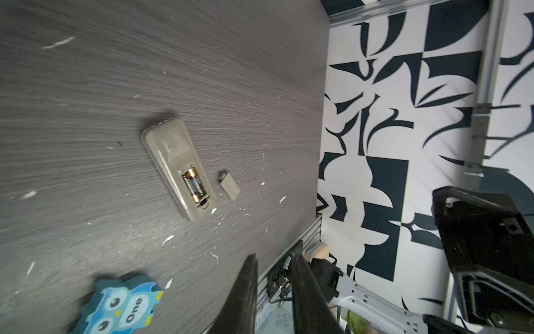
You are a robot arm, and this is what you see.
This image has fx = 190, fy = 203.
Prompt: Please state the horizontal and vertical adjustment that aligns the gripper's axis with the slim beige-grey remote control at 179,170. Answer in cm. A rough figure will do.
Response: left: 11 centimeters, down: 3 centimeters

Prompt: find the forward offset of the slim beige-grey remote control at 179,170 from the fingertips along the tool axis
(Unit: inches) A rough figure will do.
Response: ~5 inches

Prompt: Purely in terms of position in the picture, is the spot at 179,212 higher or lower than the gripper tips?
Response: higher

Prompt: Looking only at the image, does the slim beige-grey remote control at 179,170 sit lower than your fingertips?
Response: no

